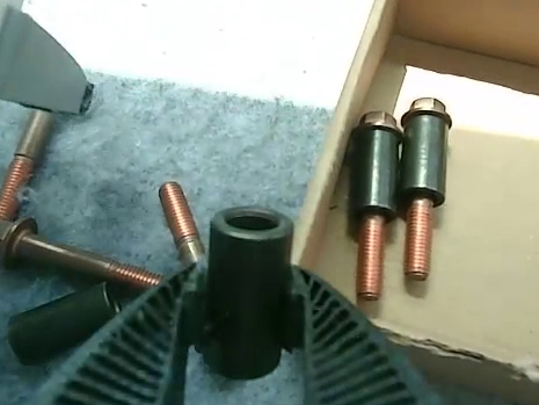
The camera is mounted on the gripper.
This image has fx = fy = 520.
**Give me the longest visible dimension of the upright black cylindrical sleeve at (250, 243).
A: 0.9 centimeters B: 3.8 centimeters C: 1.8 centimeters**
B

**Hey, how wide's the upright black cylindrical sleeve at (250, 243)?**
1.9 centimeters

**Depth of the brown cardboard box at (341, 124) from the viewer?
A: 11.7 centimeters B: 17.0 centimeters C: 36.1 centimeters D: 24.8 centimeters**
B

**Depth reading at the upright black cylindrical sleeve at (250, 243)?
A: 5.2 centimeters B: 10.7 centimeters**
B

